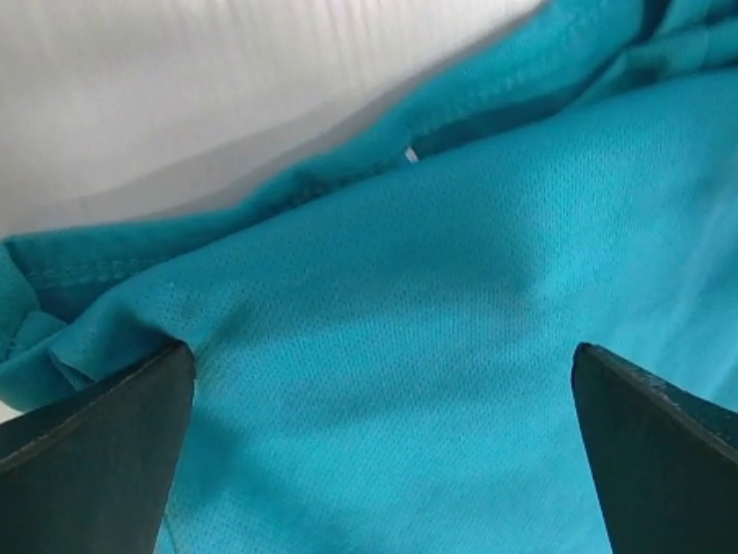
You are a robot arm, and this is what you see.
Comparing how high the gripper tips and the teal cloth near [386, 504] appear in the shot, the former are higher.
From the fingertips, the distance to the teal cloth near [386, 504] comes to 5.5 cm.
